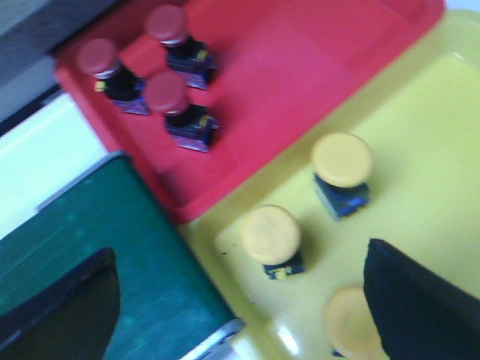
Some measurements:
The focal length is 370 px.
Query: Tell me the width of the yellow button at [342, 157] in the real world.
Result: approximately 3.7 centimetres
Query: Where along the depth axis is the red tray at [292, 58], counting from the camera?
Result: approximately 37.1 centimetres
Query: What distance is there between the yellow button at [342, 157] and the red tray at [292, 58]?
Result: approximately 16.8 centimetres
Query: Which of the two, the yellow tray at [415, 114] or the yellow button at [342, 157], is further from the camera?
Result: the yellow tray
